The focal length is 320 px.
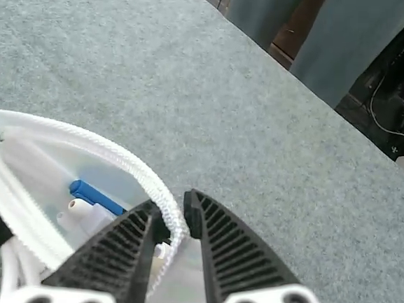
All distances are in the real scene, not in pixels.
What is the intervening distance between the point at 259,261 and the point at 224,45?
47.6 cm

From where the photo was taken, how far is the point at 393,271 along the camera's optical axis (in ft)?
1.357

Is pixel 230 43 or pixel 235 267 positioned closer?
pixel 235 267

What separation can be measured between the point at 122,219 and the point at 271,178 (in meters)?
0.344

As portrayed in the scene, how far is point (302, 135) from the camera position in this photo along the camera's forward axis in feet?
1.565

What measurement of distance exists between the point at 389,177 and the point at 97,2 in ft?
1.715

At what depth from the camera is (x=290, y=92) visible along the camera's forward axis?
0.509 m

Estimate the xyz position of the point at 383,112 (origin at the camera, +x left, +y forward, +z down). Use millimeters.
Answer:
(-897, 1590, -194)

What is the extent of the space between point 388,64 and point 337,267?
5.283 ft

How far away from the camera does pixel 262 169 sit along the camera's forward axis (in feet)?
1.434

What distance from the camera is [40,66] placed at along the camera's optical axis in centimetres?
43.1

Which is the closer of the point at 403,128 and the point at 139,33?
the point at 139,33

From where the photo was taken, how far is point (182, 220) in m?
0.131

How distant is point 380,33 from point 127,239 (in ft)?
2.922

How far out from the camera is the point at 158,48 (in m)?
0.490

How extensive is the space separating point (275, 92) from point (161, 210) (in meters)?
0.412

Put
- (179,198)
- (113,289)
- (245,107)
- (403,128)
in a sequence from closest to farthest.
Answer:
1. (113,289)
2. (179,198)
3. (245,107)
4. (403,128)

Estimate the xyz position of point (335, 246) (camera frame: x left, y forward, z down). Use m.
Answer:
(-0.171, 0.412, 0.121)

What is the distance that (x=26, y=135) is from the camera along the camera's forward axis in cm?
15.1

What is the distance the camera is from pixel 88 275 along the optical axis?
0.283 feet

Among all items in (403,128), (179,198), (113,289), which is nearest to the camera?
(113,289)

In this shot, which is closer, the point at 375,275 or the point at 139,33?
the point at 375,275

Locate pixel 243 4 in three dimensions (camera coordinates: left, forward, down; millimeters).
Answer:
(-116, 901, -415)
